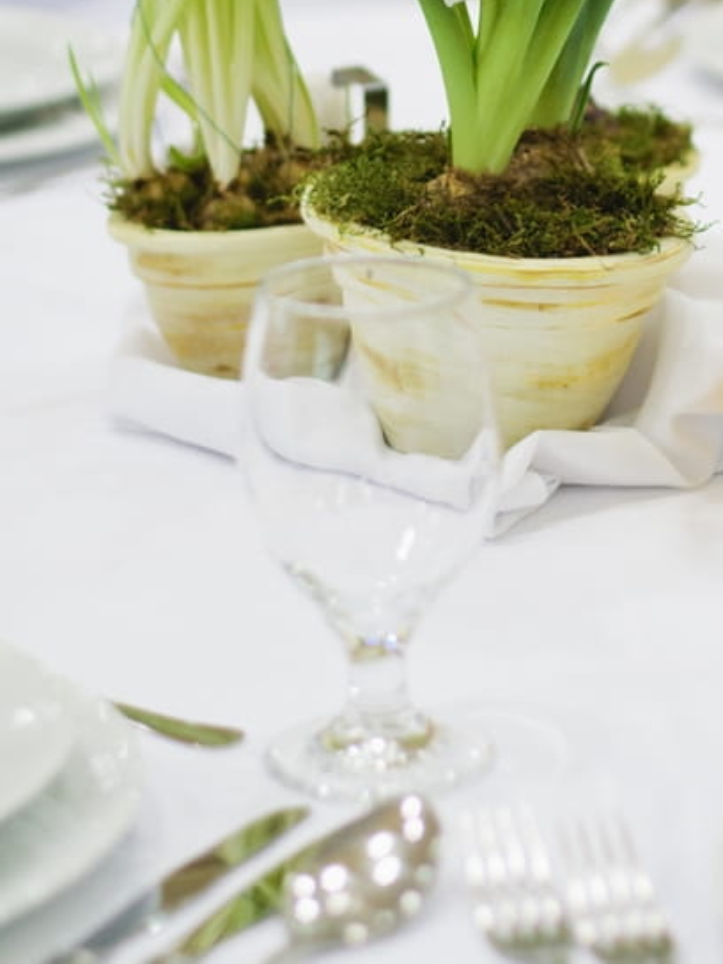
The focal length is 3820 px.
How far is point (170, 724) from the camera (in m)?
1.24
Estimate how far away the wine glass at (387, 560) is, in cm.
119.1
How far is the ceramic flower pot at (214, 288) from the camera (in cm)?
147.5
